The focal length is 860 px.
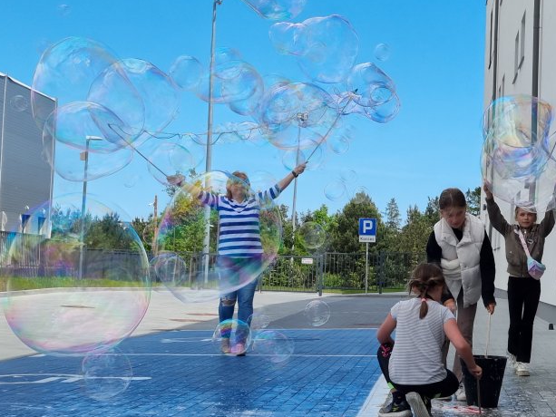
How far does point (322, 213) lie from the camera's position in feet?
150

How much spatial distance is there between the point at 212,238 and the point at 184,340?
3.90m

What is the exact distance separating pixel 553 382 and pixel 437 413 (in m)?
2.16

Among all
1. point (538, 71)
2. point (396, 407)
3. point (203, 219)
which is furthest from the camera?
point (538, 71)

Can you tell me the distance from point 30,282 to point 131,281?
0.76m

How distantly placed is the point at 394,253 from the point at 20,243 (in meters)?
31.8

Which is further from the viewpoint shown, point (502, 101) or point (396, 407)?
point (502, 101)

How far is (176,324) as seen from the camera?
53.2ft

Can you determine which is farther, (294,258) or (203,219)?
(294,258)

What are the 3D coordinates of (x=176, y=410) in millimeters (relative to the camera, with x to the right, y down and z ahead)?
(-787, 1566, 6668)

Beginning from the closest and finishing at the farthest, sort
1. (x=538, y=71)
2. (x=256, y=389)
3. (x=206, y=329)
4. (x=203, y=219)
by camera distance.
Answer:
(x=256, y=389) < (x=203, y=219) < (x=206, y=329) < (x=538, y=71)

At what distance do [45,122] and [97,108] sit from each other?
0.63m

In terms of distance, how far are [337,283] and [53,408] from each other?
30.2 m

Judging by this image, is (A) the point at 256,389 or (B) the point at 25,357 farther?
(B) the point at 25,357

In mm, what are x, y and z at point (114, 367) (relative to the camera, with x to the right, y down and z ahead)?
(-1779, 1739, 9434)

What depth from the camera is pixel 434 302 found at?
6047 millimetres

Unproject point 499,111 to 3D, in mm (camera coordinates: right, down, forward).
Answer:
(2089, -922, 8037)

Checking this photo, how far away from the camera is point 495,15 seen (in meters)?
33.3

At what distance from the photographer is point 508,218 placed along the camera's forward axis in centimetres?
2726

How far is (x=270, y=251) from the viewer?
9440 mm

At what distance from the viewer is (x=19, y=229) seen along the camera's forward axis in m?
6.69

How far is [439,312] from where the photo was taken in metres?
5.97

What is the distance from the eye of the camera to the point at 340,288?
36.8 m
